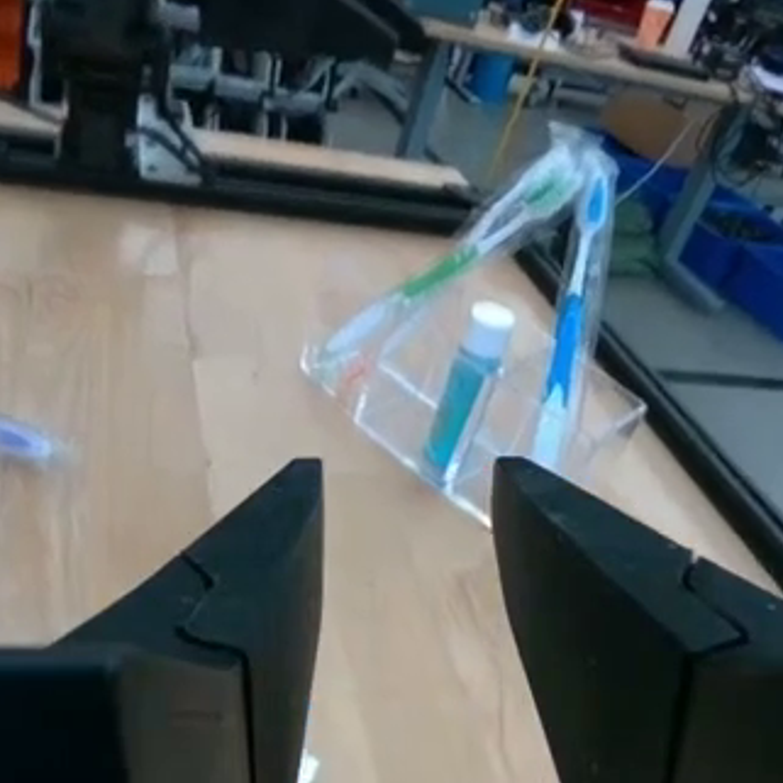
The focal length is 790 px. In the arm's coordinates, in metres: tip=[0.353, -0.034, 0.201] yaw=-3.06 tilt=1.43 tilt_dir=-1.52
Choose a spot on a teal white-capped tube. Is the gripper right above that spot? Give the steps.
Teal white-capped tube: at (491, 320)
Where the gripper would land: below the image
Offset right in the image ~ 0.087 m
Offset up in the image ~ 0.260 m
Image right, in the arm's axes = (cos(yaw), sin(yaw)) = (cos(-3.06), sin(-3.06)) = (-0.997, -0.082)
Image up, in the arm's axes = (-sin(yaw), cos(yaw)) = (0.082, -0.997)
Move = offset right * image right + offset up * image up = 0.087 * (-0.997, -0.082) + 0.260 * (0.082, -0.997) = (-0.065, -0.266) m
Goal = tip + move = (0.353, -0.034) + (-0.065, -0.266) = (0.288, -0.300) m
Length of the move = sqrt((-0.065)**2 + (-0.266)**2) = 0.274 m
Lined up (within 0.02 m)? 0.274 >= 0.02, so no
